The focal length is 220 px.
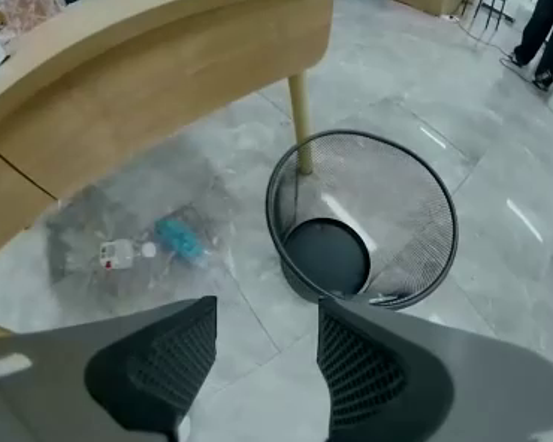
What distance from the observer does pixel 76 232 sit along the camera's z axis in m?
0.520

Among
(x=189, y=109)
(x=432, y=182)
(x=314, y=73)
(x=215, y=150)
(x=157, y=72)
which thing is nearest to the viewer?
(x=157, y=72)

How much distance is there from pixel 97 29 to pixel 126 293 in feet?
1.716

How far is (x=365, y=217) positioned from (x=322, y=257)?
0.469ft

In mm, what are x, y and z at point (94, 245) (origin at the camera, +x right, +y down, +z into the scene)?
(-477, 79, 505)

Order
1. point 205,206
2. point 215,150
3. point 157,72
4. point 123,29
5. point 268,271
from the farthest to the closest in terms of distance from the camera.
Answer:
point 215,150, point 205,206, point 268,271, point 157,72, point 123,29

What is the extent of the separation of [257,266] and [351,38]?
4.226 feet

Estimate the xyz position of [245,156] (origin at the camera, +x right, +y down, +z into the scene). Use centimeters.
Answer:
(-8.7, -18.4, 62.0)

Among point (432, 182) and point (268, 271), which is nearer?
point (432, 182)

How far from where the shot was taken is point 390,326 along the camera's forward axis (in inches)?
2.69

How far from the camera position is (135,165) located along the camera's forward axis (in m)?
0.611

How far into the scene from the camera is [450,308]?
1.452 ft

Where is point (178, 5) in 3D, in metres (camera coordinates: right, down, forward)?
(-0.072, -0.157, 0.113)

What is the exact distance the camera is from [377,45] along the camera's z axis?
944mm

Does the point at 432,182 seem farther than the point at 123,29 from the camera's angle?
Yes

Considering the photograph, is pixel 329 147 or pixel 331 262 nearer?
pixel 329 147

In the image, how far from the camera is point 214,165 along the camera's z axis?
606 mm

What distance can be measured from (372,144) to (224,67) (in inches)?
8.81

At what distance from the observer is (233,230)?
0.527m

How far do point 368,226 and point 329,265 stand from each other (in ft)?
0.430

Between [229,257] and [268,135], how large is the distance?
1.258 ft

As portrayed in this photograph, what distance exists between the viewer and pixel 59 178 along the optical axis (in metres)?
0.167

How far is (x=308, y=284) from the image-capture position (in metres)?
0.218
